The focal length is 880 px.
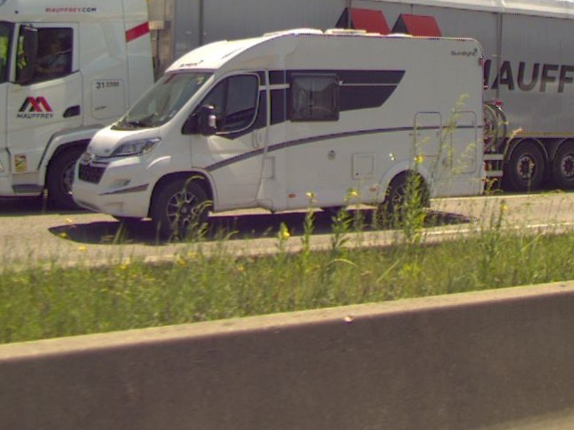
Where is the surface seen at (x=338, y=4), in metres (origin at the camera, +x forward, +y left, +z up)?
(15.76, -0.95, 3.71)

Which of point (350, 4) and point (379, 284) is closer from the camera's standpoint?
point (379, 284)

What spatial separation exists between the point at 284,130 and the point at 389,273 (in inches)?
303

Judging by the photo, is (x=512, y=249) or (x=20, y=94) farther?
(x=20, y=94)

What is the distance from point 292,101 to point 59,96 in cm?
406

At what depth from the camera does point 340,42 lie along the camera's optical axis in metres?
11.8

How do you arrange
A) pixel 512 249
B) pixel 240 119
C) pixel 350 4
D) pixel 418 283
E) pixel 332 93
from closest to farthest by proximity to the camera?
pixel 418 283 → pixel 512 249 → pixel 240 119 → pixel 332 93 → pixel 350 4

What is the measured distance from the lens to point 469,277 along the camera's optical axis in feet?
12.1

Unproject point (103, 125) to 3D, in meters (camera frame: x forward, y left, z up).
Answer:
(11.64, 2.44, 1.15)

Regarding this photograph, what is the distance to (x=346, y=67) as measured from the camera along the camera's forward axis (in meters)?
11.9

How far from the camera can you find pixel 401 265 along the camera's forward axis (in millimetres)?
4161

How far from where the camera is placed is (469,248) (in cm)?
418

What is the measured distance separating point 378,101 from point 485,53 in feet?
6.71

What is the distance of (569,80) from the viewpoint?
62.3ft

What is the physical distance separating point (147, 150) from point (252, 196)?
157 cm

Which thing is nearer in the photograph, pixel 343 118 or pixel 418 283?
pixel 418 283

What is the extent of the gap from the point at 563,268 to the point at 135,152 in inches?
298

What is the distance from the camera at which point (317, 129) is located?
466 inches

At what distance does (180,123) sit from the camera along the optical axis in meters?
10.8

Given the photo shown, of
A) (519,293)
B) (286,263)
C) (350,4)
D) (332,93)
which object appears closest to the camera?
(519,293)

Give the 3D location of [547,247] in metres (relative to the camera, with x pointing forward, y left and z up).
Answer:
(4.09, -1.21, -0.14)

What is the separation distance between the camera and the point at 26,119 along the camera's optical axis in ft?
43.4

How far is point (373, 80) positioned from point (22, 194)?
634 cm
